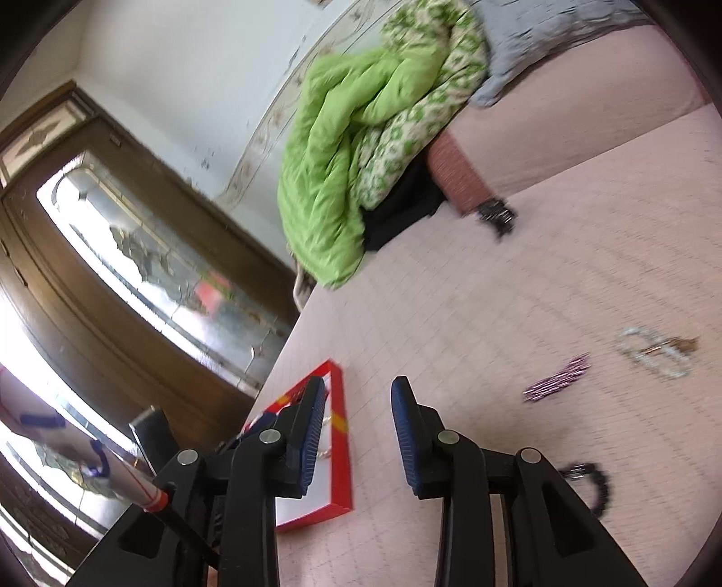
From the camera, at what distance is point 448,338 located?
332mm

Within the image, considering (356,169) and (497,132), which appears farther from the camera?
(356,169)

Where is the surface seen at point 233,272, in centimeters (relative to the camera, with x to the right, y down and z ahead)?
(-53.0, -17.0, 111.3)

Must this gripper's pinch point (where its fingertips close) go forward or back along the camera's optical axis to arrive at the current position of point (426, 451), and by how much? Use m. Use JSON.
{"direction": "back", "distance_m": 0.057}

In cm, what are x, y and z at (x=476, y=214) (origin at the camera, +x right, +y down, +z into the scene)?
(23.5, -19.0, 48.2)

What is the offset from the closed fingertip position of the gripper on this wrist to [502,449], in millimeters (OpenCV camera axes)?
(122, 80, 60)

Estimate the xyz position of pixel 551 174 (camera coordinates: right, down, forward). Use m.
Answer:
(0.361, -0.255, 0.371)

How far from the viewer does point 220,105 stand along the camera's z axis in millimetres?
781

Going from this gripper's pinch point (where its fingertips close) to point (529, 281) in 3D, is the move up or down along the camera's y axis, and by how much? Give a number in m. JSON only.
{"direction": "up", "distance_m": 0.073}

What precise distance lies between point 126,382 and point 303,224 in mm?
829

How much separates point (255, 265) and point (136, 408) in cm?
79.8

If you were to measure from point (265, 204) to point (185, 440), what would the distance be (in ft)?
3.386

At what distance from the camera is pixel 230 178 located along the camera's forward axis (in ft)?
3.517

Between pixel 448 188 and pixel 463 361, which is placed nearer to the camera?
pixel 463 361

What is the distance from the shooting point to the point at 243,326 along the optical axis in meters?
1.087

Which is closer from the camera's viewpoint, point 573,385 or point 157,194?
point 573,385

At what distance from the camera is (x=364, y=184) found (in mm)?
628

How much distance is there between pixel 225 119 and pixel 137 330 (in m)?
0.891

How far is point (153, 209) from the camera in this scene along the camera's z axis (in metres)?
0.917

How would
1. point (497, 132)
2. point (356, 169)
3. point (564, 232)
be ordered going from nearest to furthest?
point (564, 232) → point (497, 132) → point (356, 169)

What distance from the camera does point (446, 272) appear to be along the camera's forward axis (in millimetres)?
431

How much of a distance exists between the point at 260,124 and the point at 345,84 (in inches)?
19.33

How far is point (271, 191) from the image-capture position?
3.508 ft

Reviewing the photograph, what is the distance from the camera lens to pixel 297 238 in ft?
2.569

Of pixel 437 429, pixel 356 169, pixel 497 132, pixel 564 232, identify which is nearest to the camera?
pixel 437 429

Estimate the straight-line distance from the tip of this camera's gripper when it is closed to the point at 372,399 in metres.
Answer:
0.246

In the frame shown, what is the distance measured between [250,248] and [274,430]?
1241 mm
